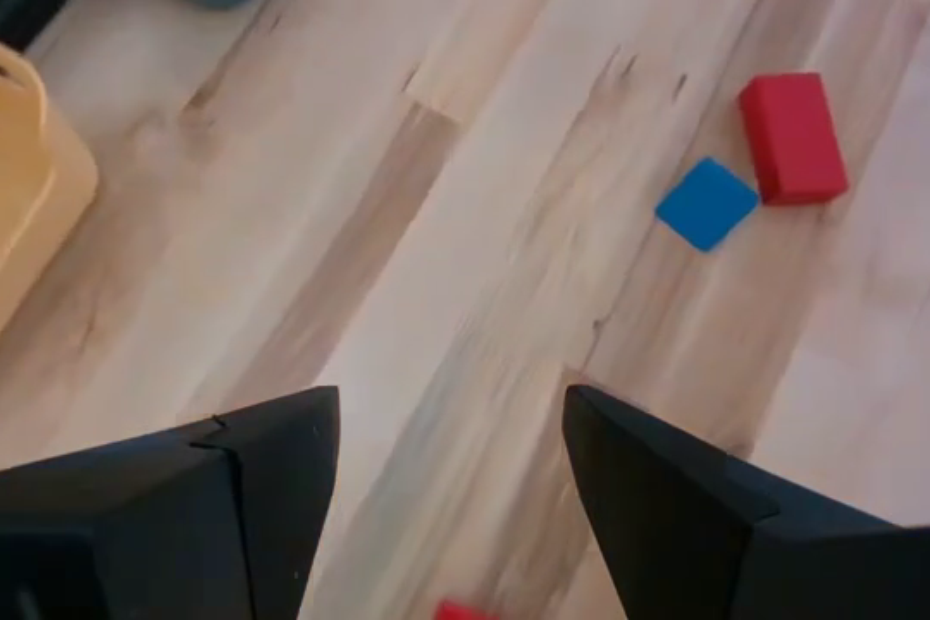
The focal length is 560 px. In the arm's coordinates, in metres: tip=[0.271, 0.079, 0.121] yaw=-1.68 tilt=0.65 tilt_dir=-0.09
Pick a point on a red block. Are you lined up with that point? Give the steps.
Red block: pixel (784, 102)
Where the gripper would land if lowered vertically: (433, 455)
Error right in the image ≈ 0.167 m
Error up in the image ≈ 0.157 m
Image right, in the arm's axes = (cos(yaw), sin(yaw)) = (cos(-1.68), sin(-1.68)) = (-0.109, -0.994)
Image up, in the arm's axes = (-sin(yaw), cos(yaw)) = (0.994, -0.109)
Move = error right · image right + error up · image up = 0.167 · (-0.109, -0.994) + 0.157 · (0.994, -0.109) = (0.138, -0.183) m
Target = tip + move = (0.271, 0.079) + (0.138, -0.183) = (0.409, -0.104) m
Distance to move = √(0.138² + (-0.183)²) = 0.229 m
Lined up (within 0.02 m)? 0.229 ≥ 0.02, so no
